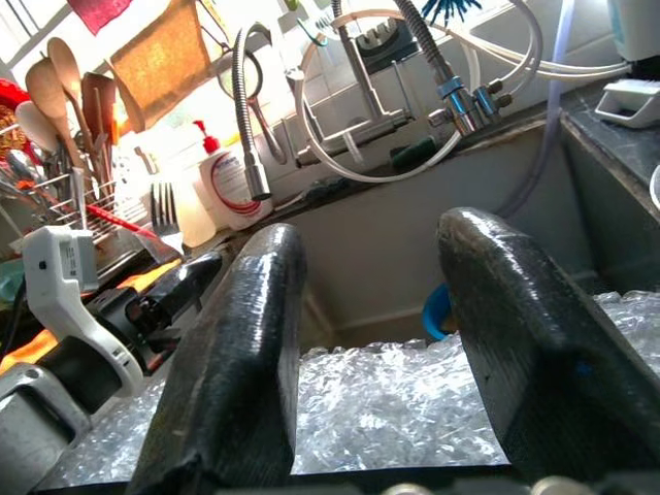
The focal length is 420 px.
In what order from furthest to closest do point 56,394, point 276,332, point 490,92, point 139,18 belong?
point 139,18
point 490,92
point 56,394
point 276,332

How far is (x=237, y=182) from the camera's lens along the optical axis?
0.674m

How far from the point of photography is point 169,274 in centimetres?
30.6

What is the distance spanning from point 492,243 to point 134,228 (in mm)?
713

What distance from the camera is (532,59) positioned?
36.2 cm

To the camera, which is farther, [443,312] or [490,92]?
[443,312]

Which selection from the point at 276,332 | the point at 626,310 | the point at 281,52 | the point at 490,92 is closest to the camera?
the point at 276,332

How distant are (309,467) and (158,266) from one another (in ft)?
1.974

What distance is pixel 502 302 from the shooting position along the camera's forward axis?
0.065m

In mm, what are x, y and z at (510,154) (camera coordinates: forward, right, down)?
(504, 227, -106)

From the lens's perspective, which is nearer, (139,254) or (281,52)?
(281,52)

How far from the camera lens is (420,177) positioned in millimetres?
554

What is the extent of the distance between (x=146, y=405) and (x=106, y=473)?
0.048m

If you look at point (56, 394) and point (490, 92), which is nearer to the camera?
point (56, 394)

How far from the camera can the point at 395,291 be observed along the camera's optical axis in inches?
25.01

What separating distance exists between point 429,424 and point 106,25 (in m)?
0.793

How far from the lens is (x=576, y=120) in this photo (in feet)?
1.291

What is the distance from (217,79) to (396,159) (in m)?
0.338

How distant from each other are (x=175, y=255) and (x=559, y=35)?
1.964 feet

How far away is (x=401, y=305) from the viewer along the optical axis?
25.27 inches

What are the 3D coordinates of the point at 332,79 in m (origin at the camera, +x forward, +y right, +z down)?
(0.613, 0.009, -0.239)

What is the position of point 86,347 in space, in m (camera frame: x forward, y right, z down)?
(0.234, -0.137, 0.061)

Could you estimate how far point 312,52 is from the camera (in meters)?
0.552
